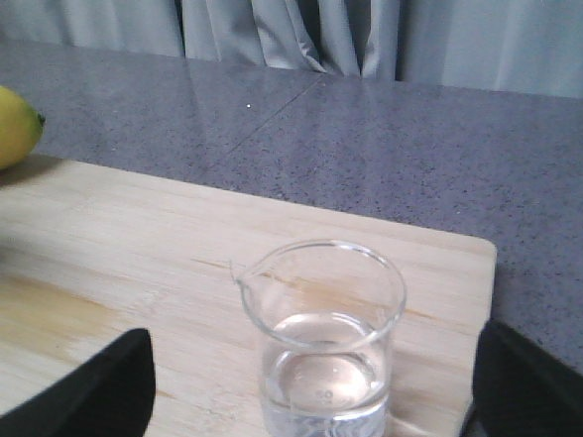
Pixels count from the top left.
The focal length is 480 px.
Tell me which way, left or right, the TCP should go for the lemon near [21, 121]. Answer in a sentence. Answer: The lateral correction needed for the lemon near [21, 121] is to the left.
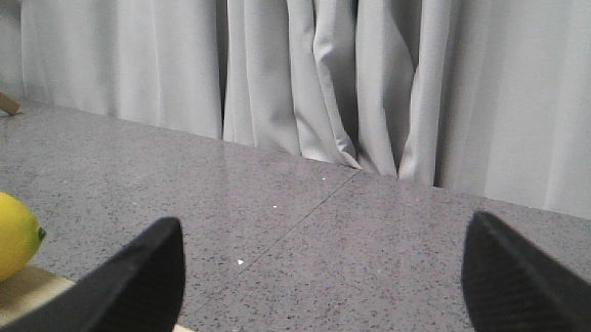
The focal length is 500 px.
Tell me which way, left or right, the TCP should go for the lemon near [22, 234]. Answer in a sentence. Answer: The lateral correction needed for the lemon near [22, 234] is to the left.
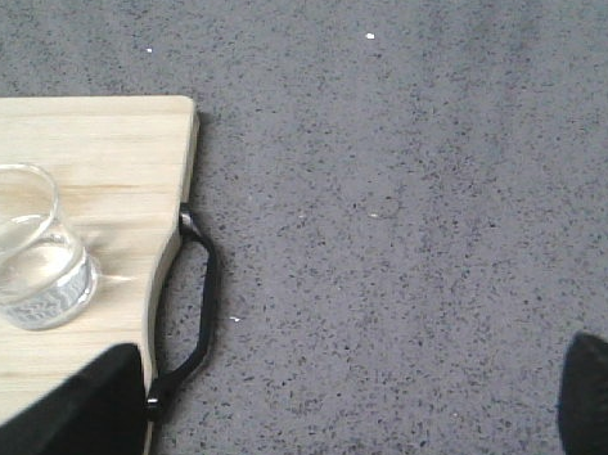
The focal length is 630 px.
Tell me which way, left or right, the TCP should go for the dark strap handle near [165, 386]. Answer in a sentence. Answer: The lateral correction needed for the dark strap handle near [165, 386] is to the left.
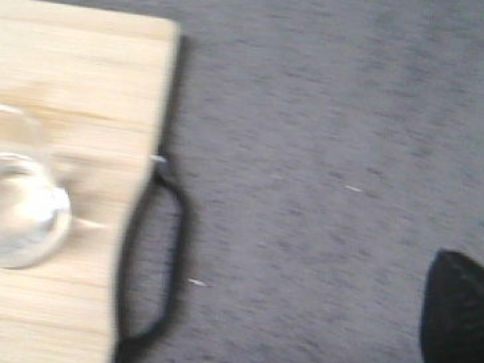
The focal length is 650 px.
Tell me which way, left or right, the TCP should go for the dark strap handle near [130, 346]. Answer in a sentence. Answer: The lateral correction needed for the dark strap handle near [130, 346] is to the left.
